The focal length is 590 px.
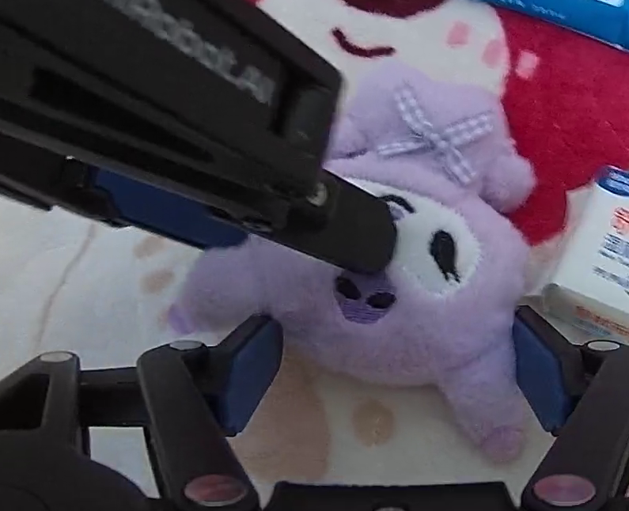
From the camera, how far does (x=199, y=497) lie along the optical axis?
0.197 feet

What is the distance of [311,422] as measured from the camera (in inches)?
6.49

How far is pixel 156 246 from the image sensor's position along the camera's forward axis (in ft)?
0.667

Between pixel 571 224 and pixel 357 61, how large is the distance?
0.326 ft

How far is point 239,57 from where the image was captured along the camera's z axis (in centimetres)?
6.6

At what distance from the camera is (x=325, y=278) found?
5.80 inches

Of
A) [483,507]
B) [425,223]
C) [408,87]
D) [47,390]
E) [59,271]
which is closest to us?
[483,507]

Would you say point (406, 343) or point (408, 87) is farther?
point (408, 87)

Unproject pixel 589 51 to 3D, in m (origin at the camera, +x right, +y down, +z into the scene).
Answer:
(0.096, -0.071, 0.182)

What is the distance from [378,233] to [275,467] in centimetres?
7.7

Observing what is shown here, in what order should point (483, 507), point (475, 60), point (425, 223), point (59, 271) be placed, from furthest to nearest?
point (59, 271) → point (475, 60) → point (425, 223) → point (483, 507)

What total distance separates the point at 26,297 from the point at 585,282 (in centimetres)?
20.0

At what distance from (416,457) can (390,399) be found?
0.060 ft

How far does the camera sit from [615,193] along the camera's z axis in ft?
0.475

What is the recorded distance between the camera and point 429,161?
15.5 centimetres

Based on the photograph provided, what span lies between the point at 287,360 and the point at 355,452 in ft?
0.112

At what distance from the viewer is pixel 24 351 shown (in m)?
0.206

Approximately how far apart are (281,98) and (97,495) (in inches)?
2.12

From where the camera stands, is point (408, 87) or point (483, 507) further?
point (408, 87)

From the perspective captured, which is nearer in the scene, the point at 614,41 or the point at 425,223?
the point at 425,223

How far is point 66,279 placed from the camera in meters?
0.213

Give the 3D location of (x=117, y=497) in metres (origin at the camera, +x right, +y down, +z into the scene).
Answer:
(-0.022, 0.027, 0.059)

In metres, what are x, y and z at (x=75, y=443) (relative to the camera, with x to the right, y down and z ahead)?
(-0.032, 0.025, 0.072)
